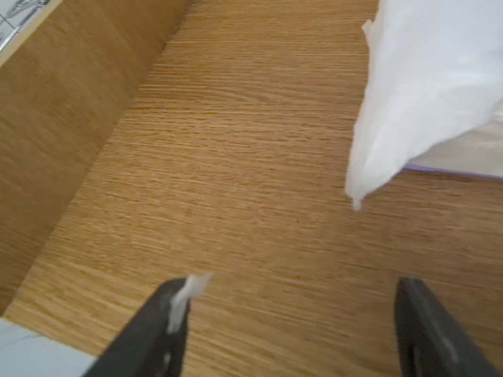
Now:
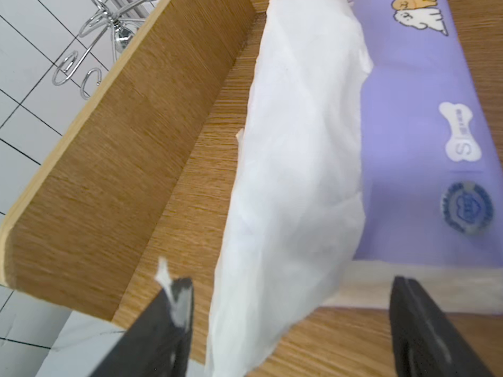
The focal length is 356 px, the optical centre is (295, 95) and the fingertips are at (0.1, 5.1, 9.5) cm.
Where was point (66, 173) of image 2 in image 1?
out of view
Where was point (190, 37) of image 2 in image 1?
[111, 16]
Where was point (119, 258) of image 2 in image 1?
[13, 248]
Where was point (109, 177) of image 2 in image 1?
[2, 159]
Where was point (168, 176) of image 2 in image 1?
[79, 161]
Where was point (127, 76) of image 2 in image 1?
[30, 51]
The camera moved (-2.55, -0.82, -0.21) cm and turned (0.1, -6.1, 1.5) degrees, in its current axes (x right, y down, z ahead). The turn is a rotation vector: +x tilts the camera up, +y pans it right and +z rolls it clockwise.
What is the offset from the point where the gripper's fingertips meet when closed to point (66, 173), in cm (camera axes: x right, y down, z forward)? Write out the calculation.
In image 1: out of view, so can't triangulate
Depth ≈ 18.4 cm
Right of the camera ≈ -11.8 cm
Down from the camera ≈ 3.7 cm
Offset = (right, down, depth) − fingertips = (-11.8, 3.7, 18.4) − (0.1, 5.1, 9.5) = (-11.9, -1.4, 8.9) cm
Between the fingers? no
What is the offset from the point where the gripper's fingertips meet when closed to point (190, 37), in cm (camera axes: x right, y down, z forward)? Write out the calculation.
In image 1: (111, 16)
Lens distortion: small
Without the rotation = (111, 16) rotated by (-0.1, 6.1, -1.5) degrees = (155, 24)
Disparity in x = 155 − 190 = -35 px
Pixels from centre = 155 − 295 = -140 px
Depth = (focal length × move right − pixels from centre × move ahead) ÷ disparity = (356 × (-2.55) − (-140) × (-0.21)) ÷ (-35) = (-907.8 − 29.4) ÷ (-35) = -937.2 ÷ (-35) = 26.8 cm
Right of the camera ≈ -7.9 cm
Down from the camera ≈ -4.1 cm
Offset = (right, down, depth) − fingertips = (-7.9, -4.1, 26.8) − (0.1, 5.1, 9.5) = (-8.0, -9.2, 17.3) cm
Between the fingers? no
